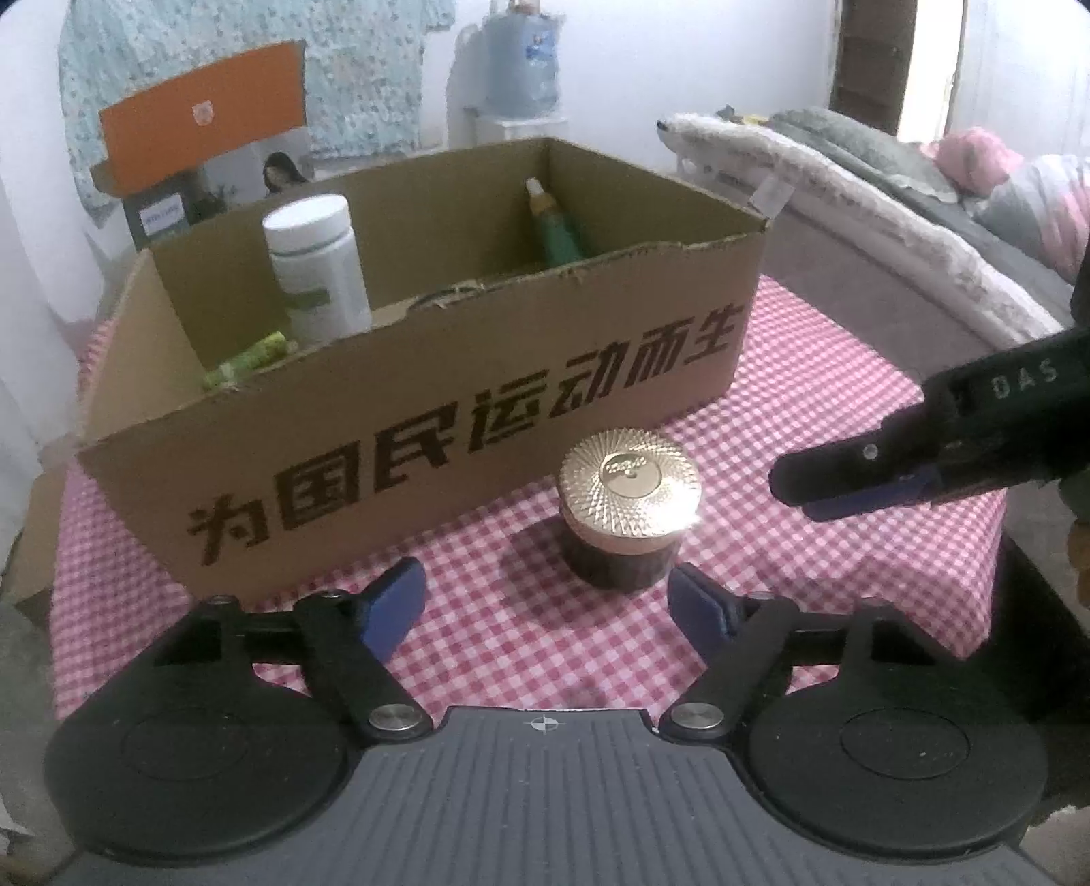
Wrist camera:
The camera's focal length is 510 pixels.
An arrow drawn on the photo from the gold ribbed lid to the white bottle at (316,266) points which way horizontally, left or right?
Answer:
Left
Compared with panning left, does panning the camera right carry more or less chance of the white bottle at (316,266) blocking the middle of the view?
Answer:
Less
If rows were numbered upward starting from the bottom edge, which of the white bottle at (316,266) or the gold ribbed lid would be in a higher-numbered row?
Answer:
The white bottle
